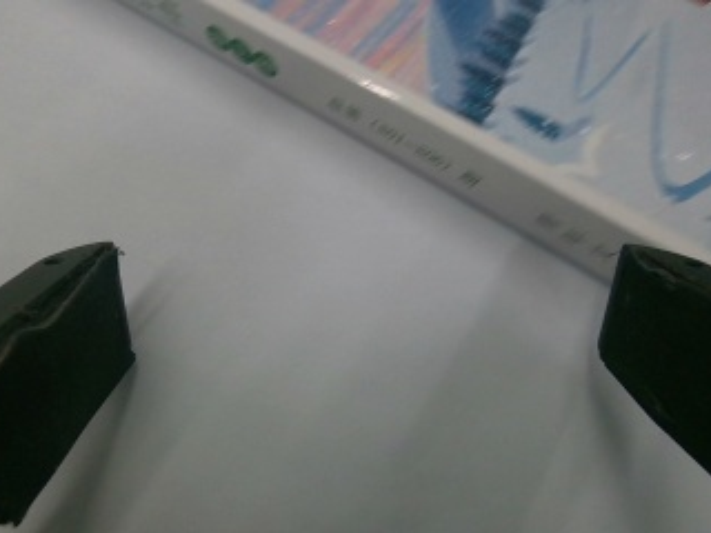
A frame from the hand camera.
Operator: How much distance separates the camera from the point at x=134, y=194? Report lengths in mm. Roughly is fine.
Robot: 108 mm
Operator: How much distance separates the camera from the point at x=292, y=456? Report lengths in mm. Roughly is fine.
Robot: 90 mm
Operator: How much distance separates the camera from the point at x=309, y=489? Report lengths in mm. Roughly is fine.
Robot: 88 mm
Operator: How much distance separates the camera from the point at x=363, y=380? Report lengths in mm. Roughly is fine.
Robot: 98 mm
